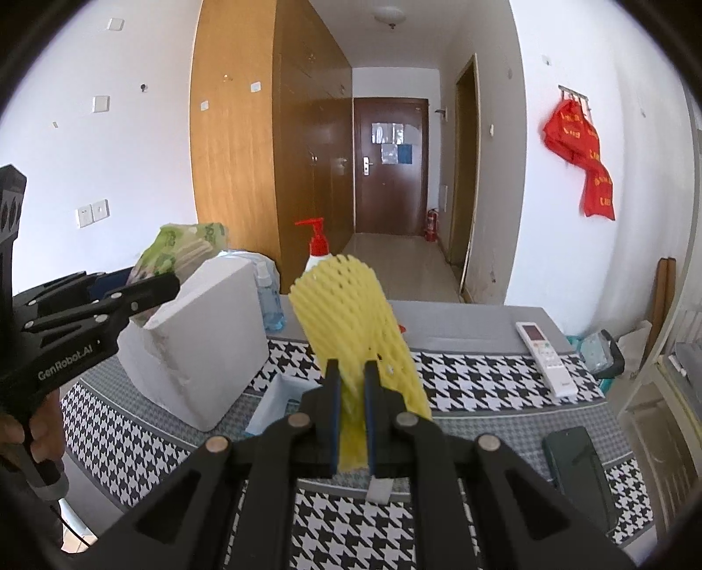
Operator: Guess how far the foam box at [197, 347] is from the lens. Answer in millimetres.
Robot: From the viewpoint of this photo, the foam box at [197, 347] is 247 millimetres away.
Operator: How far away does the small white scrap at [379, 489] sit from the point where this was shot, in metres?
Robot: In camera coordinates, the small white scrap at [379, 489] has a depth of 0.211 metres.
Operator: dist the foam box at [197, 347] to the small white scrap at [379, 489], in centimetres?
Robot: Going straight from the foam box at [197, 347] to the small white scrap at [379, 489] covers 23.4 centimetres.
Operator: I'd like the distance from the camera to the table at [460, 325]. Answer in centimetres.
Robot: The depth of the table at [460, 325] is 47.4 centimetres.
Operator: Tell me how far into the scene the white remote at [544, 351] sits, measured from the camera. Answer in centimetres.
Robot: The range from the camera to the white remote at [544, 351] is 35.5 centimetres.
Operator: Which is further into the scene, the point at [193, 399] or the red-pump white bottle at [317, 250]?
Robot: Of the point at [193, 399] and the red-pump white bottle at [317, 250], the one sitting further away is the red-pump white bottle at [317, 250].
